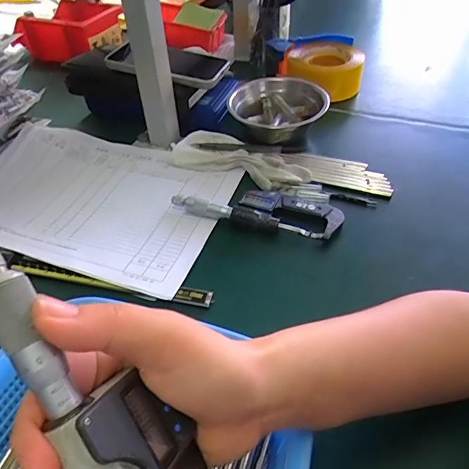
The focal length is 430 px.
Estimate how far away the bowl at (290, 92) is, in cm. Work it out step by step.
Endpoints: (227, 107), (329, 107)
Physical span: about 13.3 cm
Apparent span = 329 - 227 = 102 px
Depth = focal length * physical span / apparent span = 430 * 13.3 / 102 = 56.1 cm
